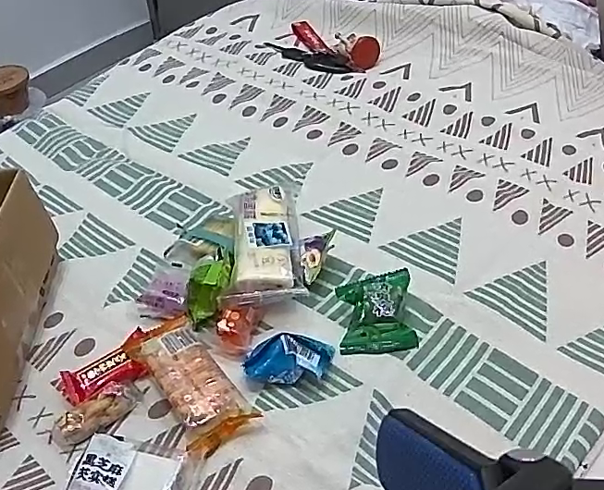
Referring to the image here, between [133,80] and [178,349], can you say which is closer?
[178,349]

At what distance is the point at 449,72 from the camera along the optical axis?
78.3 centimetres

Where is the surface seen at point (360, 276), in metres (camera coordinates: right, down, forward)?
(0.045, 0.024, 0.531)

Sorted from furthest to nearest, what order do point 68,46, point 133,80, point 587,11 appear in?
point 68,46, point 587,11, point 133,80

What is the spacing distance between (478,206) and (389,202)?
79 millimetres

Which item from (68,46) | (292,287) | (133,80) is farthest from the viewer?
(68,46)

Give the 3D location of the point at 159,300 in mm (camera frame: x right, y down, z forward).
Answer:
(-105, 41, 506)

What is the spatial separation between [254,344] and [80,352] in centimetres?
13.1

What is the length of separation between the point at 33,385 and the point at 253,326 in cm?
16.8

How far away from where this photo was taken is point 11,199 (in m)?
0.49

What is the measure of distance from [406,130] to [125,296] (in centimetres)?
33.5

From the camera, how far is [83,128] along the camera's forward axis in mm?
753

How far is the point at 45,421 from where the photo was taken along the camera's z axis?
44.6cm

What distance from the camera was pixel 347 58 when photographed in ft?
2.67

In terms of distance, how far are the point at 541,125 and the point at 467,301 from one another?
0.28m

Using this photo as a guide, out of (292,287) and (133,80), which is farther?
(133,80)

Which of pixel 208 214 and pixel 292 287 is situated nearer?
pixel 292 287

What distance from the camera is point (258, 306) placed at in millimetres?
499

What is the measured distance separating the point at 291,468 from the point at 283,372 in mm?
70

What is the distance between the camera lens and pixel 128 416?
441 mm

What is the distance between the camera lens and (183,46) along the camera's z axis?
884mm

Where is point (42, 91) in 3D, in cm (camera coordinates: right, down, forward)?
(-70.6, -42.9, 178.0)

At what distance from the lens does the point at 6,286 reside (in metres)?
0.46
